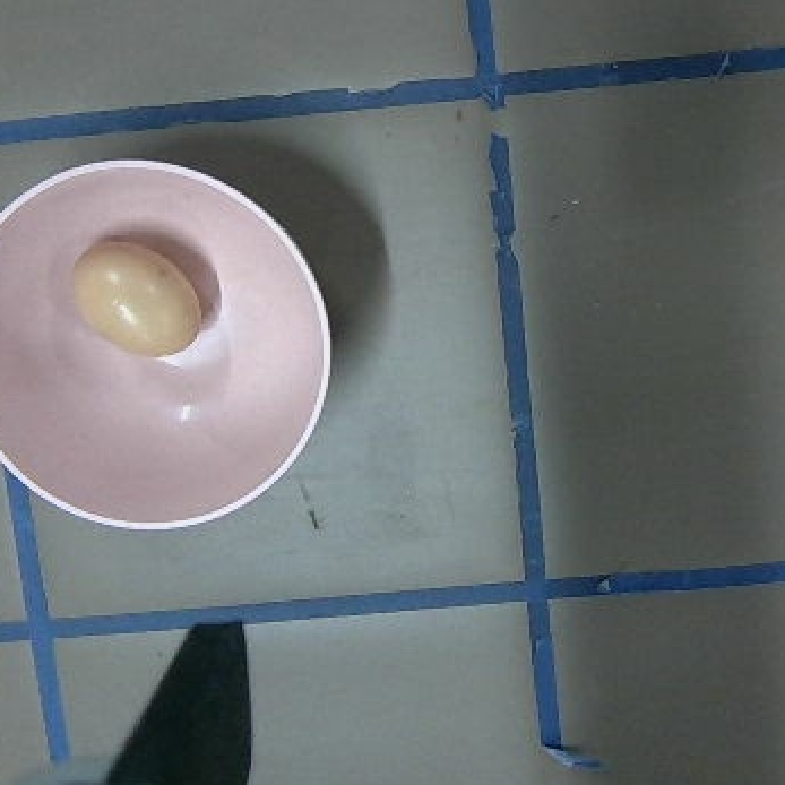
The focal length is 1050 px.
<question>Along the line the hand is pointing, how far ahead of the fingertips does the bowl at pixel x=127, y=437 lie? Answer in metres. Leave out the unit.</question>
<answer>0.283</answer>
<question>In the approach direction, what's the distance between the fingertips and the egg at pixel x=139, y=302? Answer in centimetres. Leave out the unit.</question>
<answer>28.3</answer>
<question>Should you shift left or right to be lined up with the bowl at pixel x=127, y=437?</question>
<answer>left</answer>
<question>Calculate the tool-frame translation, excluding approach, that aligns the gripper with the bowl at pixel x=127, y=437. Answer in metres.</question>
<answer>0.162 left and 0.044 down</answer>
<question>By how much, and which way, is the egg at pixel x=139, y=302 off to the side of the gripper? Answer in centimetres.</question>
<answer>15.6 left</answer>
